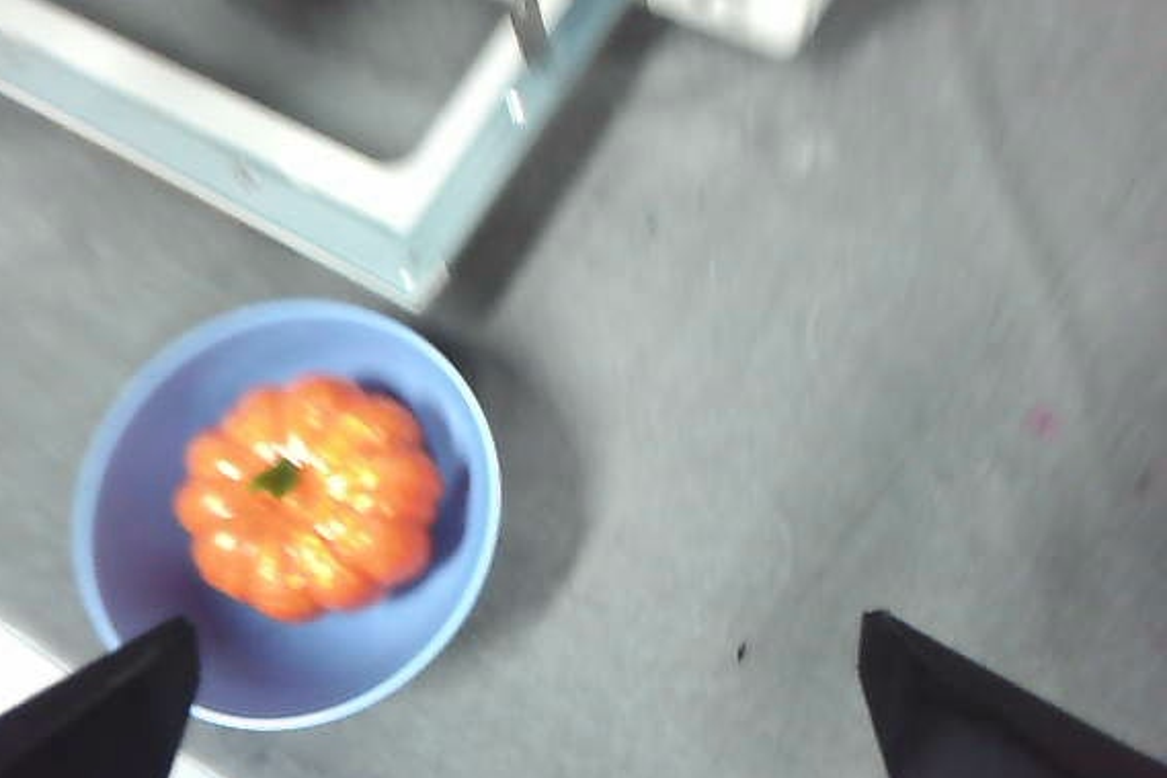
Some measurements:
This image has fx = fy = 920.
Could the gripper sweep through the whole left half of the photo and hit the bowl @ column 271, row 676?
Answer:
yes
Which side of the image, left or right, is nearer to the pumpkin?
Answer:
left
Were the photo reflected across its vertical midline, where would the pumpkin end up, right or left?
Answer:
right
